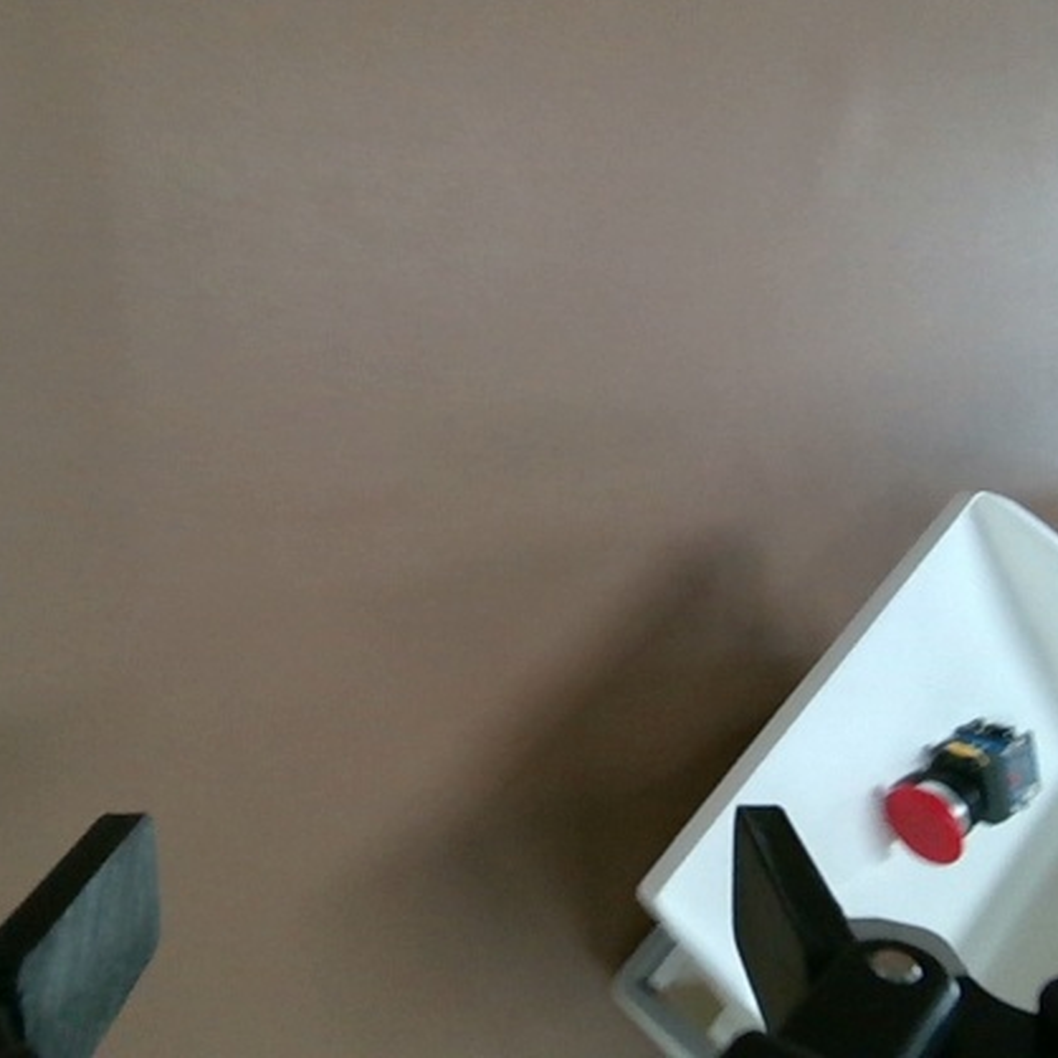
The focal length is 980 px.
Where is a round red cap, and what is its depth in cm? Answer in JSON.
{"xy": [922, 811], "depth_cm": 44.1}
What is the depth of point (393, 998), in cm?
50.6
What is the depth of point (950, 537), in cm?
45.9
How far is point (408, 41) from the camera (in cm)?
46.9
